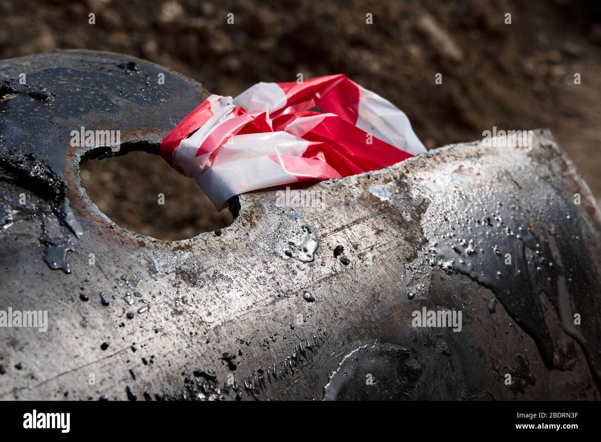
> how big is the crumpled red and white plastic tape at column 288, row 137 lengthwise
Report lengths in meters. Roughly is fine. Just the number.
0.18
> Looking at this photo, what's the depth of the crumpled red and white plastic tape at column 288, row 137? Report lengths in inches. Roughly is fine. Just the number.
25
